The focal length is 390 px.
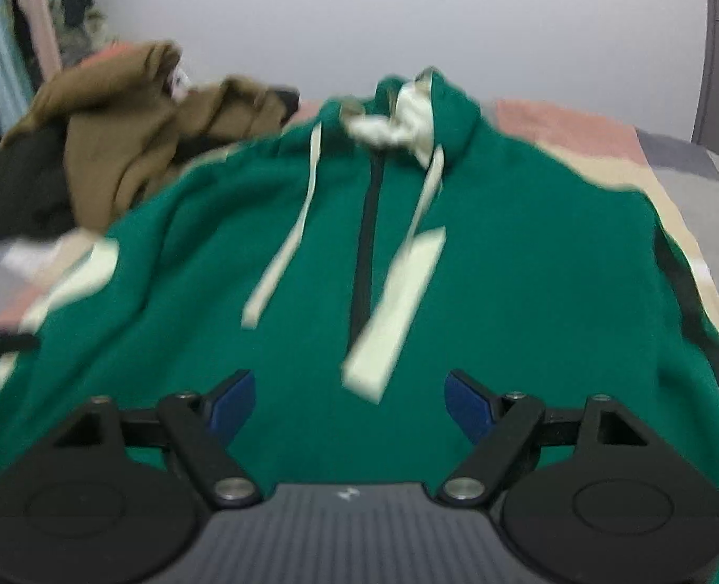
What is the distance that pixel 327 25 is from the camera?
1.342 m

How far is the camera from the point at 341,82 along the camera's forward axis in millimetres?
1510

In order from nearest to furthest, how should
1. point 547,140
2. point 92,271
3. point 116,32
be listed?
point 92,271 → point 547,140 → point 116,32

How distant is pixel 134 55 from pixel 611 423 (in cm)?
66.7

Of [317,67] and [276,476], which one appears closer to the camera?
[276,476]

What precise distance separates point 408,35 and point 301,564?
5.443ft

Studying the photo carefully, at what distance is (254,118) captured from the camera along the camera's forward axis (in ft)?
1.924

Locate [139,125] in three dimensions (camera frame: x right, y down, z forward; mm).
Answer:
(-321, -243, 472)

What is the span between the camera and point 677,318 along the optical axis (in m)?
0.207

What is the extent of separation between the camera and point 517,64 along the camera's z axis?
127.4cm

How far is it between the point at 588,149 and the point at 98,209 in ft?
2.181

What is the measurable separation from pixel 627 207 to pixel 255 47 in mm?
1713

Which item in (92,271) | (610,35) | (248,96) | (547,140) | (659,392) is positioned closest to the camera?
(659,392)

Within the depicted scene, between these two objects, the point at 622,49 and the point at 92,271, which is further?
the point at 622,49

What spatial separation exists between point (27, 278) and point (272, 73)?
149.9 cm

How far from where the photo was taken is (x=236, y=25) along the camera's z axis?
139.5 centimetres

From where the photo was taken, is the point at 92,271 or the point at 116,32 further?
the point at 116,32

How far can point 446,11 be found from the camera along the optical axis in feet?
3.955

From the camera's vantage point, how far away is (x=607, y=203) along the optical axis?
27.0cm

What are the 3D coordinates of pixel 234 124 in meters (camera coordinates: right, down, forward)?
(-0.205, -0.276, 0.583)

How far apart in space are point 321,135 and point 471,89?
1.285 metres

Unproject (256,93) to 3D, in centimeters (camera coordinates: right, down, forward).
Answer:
(-17.0, -32.9, 57.6)

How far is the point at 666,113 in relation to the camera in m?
1.164
